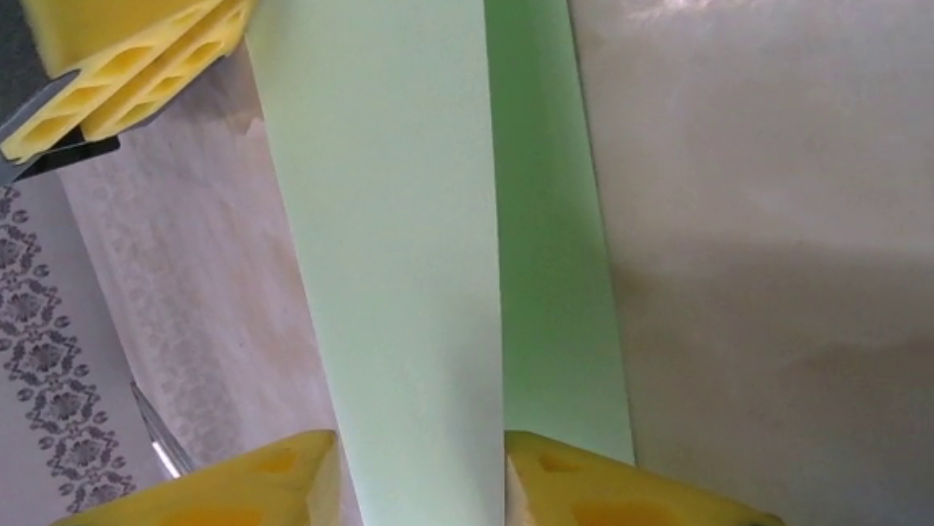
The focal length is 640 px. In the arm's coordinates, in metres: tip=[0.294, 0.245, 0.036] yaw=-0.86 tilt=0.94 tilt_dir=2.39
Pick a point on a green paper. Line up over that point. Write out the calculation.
Green paper: pixel (563, 363)
Spot straight below the gripper: (522, 397)
Offset right in the image ≈ 0.006 m
Offset up in the image ≈ 0.010 m
Image right, in the arm's axes = (cos(yaw), sin(yaw)) = (cos(-0.86), sin(-0.86)) = (0.652, -0.758)
Image up, in the arm's axes = (-sin(yaw), cos(yaw)) = (0.758, 0.652)
Move = offset right * image right + offset up * image up = 0.006 * (0.652, -0.758) + 0.010 * (0.758, 0.652) = (0.011, 0.002) m
New position = tip + move = (0.294, 0.245) + (0.011, 0.002) = (0.305, 0.247) m
Distance to move = sqrt(0.011^2 + 0.002^2) = 0.011 m
Lined up before moving (within 0.02 m)? 0.011 < 0.02, so yes
